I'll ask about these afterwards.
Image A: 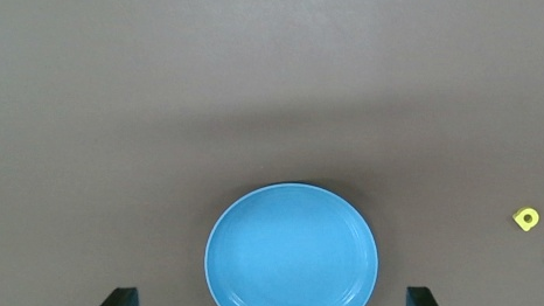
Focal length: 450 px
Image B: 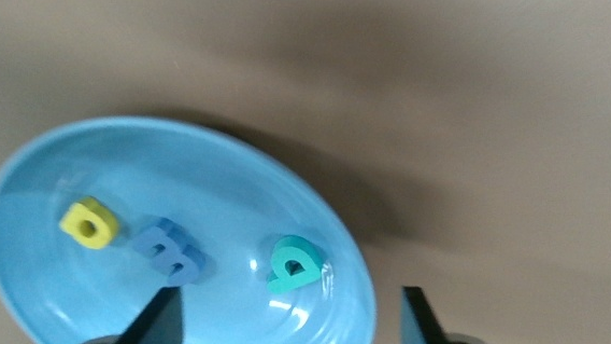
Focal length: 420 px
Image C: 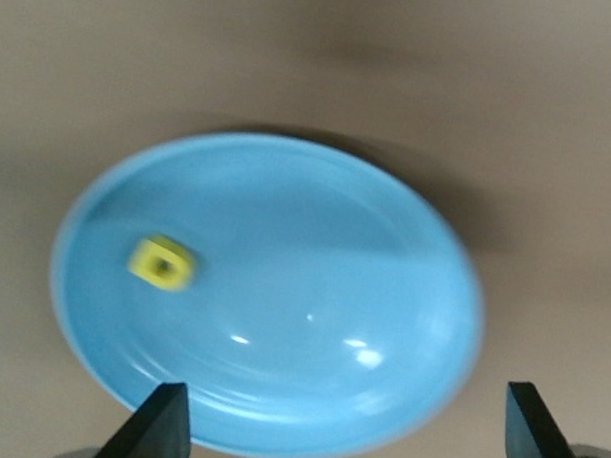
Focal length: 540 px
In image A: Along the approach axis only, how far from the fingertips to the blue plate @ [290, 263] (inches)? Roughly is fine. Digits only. 14
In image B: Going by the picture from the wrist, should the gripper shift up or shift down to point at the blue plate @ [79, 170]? up
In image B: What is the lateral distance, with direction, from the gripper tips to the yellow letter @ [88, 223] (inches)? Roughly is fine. left 4
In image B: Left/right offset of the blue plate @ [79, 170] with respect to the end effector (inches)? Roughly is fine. left 4
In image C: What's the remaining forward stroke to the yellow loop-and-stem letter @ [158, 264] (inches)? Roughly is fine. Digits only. 4
